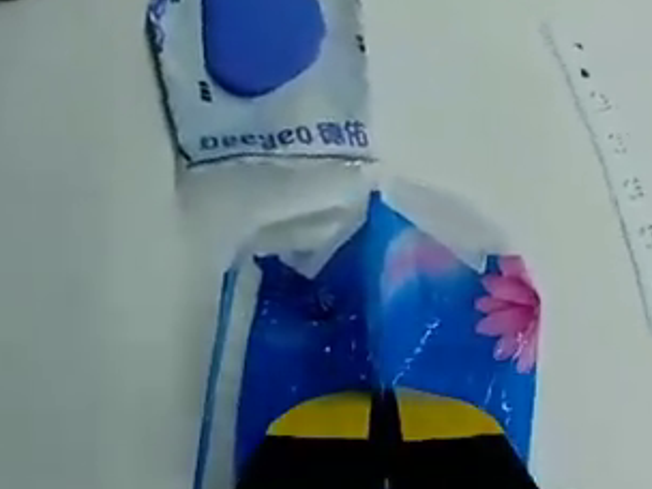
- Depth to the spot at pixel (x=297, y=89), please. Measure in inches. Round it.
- About 10 inches.
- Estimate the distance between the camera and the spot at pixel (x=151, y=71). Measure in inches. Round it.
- About 9 inches.
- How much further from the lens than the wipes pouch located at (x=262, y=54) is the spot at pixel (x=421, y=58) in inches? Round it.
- About 2 inches.
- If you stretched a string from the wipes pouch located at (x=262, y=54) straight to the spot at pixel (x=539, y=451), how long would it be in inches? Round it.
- About 11 inches.
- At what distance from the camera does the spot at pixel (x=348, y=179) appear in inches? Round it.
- About 10 inches.
